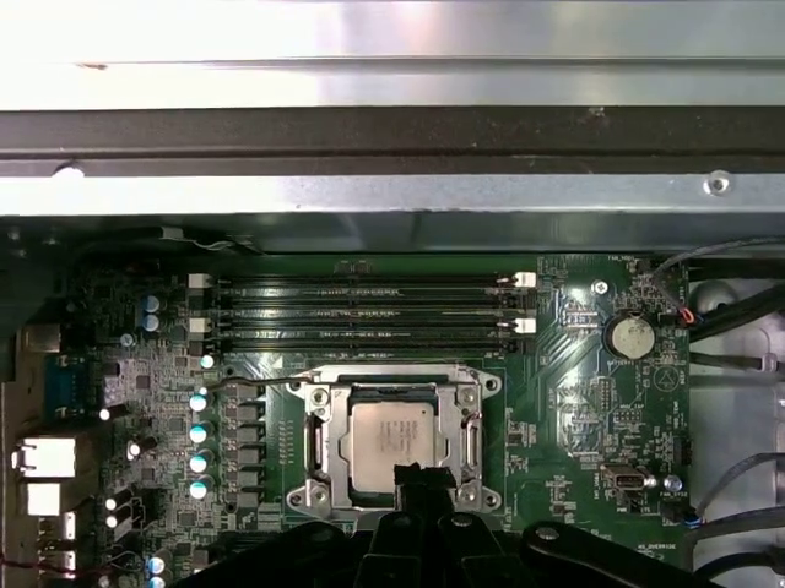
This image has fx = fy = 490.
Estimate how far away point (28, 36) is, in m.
0.260
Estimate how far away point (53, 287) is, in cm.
19.3
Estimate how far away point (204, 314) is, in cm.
21.9
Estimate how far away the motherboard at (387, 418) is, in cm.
23.1
